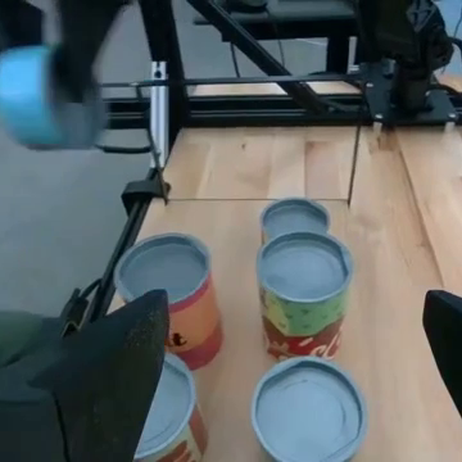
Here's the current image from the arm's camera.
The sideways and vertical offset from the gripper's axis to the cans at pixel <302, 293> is 1 inch to the right and 3 inches down.
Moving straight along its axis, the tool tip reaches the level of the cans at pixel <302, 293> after 6 inches.
